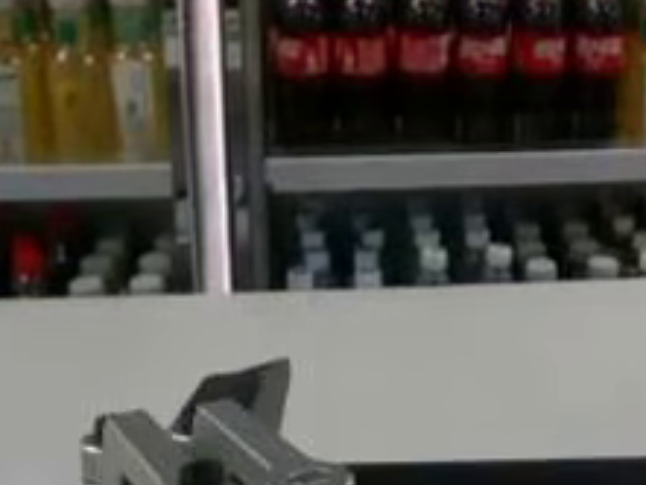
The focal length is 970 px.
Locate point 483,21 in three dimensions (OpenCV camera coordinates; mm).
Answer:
(189, -258, 1105)

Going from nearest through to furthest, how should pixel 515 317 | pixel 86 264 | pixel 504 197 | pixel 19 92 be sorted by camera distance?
1. pixel 515 317
2. pixel 19 92
3. pixel 86 264
4. pixel 504 197

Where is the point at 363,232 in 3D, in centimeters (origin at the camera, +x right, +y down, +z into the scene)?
(5.8, -1.5, 130.8)

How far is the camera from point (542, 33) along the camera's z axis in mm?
1107

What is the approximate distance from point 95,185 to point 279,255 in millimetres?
281

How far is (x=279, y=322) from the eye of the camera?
0.586 meters

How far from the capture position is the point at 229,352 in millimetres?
559

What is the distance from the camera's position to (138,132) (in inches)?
45.00

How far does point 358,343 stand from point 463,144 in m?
0.643

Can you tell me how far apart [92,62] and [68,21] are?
0.051 m

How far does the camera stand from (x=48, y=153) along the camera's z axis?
117.1 cm

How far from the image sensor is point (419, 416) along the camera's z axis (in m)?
0.488

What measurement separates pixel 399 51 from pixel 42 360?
689 mm

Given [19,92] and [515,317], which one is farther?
[19,92]

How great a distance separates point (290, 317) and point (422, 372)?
3.97 inches

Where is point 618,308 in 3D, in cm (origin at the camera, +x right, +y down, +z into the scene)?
(18.4, 4.1, 58.8)

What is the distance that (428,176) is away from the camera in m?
1.140

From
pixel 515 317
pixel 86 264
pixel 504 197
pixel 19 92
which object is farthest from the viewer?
pixel 504 197

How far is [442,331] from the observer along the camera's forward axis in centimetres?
56.9

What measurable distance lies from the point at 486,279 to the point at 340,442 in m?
0.751

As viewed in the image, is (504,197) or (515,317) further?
(504,197)

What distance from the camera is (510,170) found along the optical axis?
113.2 cm
